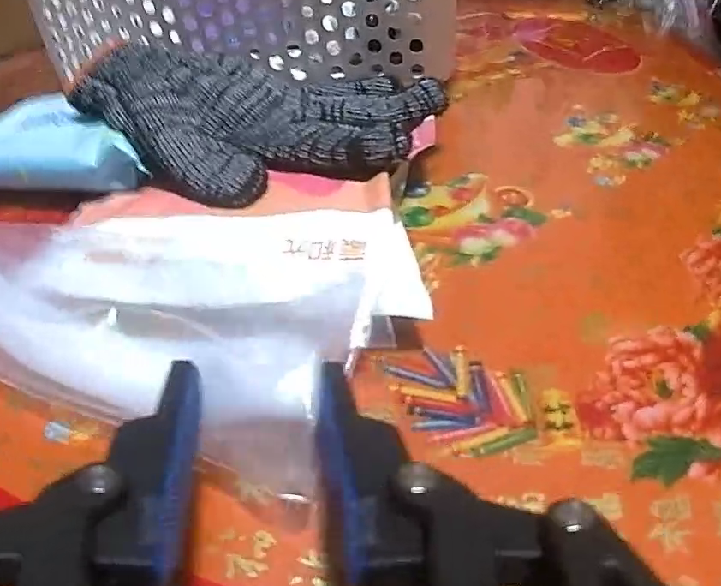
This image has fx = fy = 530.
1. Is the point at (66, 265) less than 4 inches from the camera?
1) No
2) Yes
1
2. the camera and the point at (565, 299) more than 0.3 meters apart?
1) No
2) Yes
1
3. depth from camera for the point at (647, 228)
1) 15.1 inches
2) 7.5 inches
2
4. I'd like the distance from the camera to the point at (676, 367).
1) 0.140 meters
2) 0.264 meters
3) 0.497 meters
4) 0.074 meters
1
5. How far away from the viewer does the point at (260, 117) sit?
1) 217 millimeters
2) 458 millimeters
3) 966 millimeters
1
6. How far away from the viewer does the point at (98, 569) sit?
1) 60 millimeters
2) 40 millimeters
1
